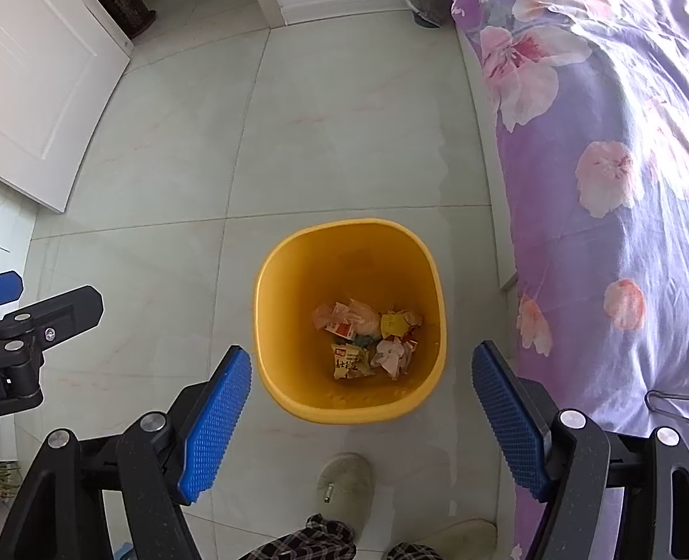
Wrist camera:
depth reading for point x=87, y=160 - 111 cm
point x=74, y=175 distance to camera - 109 cm
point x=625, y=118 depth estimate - 25 cm
